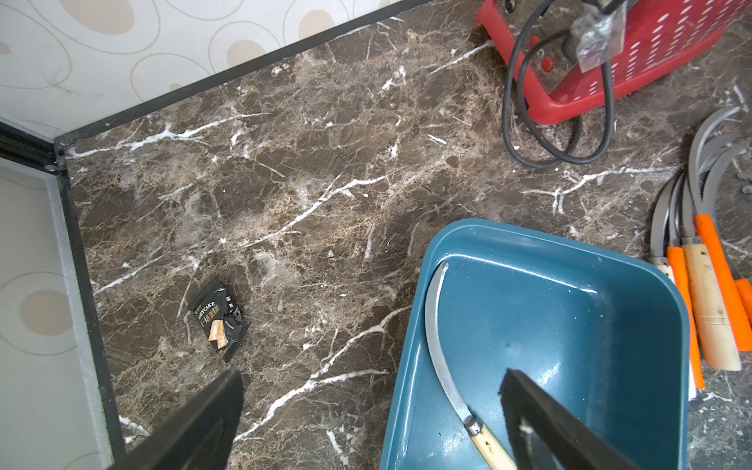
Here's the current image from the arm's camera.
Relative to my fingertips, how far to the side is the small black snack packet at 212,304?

Left: 18.1 centimetres.

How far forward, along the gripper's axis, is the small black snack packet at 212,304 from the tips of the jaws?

17.0 centimetres.

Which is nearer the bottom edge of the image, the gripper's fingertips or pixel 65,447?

Pixel 65,447.

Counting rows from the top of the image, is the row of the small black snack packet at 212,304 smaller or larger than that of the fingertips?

Smaller.

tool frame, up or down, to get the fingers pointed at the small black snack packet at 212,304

Down.

